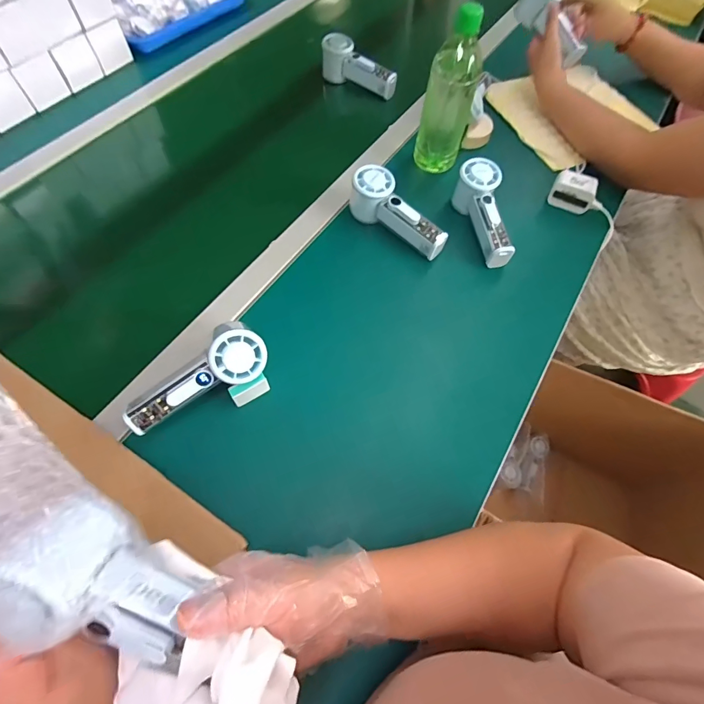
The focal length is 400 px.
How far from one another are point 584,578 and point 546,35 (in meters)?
0.809

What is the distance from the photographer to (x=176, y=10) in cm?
80.6

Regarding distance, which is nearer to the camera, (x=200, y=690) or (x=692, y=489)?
(x=200, y=690)

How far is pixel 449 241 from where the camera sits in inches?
21.51

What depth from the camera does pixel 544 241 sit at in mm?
568

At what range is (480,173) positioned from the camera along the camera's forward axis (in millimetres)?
542

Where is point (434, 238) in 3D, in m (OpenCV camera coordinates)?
(0.109, -0.150, 0.523)

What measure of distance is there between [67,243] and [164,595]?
92.3 cm

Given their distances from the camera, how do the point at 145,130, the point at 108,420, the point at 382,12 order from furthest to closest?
the point at 382,12, the point at 145,130, the point at 108,420

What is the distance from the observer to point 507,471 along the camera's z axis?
1035 millimetres

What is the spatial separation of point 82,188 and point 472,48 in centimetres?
78.2

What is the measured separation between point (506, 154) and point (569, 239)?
0.640ft

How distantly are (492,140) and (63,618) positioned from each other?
0.784 meters

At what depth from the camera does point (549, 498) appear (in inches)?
39.02

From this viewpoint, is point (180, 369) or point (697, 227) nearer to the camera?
point (180, 369)

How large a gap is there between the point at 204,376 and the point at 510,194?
1.694 ft

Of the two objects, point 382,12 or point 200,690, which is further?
point 382,12

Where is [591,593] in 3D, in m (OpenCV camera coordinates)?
(0.160, 0.161, 0.264)

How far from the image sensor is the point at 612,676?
0.694 feet

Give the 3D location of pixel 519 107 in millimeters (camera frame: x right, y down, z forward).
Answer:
(294, -428, 693)

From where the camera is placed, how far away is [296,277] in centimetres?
52.7

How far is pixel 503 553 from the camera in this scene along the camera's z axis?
1.000 feet

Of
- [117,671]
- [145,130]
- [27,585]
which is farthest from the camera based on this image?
[145,130]
